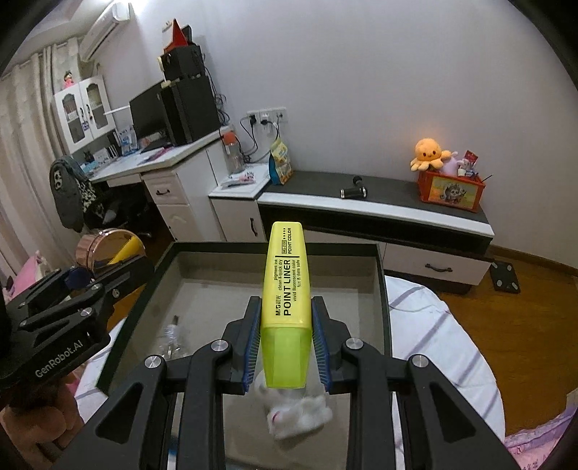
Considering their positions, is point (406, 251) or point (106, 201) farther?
point (106, 201)

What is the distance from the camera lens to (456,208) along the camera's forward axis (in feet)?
2.662

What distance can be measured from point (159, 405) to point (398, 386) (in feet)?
0.257

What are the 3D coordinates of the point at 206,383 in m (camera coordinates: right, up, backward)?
(-0.023, -0.040, -0.055)

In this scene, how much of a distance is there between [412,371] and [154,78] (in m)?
1.939

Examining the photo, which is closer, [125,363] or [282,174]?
[125,363]

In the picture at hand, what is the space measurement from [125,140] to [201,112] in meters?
1.201

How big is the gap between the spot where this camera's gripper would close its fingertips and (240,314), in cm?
14.5

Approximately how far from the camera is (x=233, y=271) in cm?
29.6

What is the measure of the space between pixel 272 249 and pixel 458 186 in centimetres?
103.6

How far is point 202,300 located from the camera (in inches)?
10.97

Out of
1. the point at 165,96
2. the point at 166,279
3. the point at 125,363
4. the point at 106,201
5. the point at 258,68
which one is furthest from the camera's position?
the point at 106,201

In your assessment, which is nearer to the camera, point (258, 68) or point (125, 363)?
point (125, 363)

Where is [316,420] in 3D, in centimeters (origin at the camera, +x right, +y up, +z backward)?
(2.4, -12.5, -12.6)

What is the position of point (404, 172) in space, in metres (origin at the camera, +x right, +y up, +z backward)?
(0.639, 0.406, -1.020)

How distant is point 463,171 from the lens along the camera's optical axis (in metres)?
0.764

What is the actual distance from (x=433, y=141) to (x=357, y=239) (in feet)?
1.951

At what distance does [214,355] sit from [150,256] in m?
1.770

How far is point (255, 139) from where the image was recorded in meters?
1.209

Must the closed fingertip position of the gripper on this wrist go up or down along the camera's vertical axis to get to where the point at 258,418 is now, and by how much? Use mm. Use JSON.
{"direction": "down", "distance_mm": 122}

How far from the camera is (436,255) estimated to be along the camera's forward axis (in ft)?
2.746

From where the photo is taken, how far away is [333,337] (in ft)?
0.265

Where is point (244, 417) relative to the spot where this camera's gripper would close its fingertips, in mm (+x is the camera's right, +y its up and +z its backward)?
(-39, -123, -35)

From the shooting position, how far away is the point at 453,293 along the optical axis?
3.005 feet

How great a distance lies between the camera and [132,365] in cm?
19.3

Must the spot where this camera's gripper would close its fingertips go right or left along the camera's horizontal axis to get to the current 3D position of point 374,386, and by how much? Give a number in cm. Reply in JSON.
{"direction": "right", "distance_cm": 2.5}

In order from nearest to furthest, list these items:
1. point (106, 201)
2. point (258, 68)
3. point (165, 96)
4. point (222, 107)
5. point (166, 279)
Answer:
1. point (166, 279)
2. point (165, 96)
3. point (258, 68)
4. point (222, 107)
5. point (106, 201)
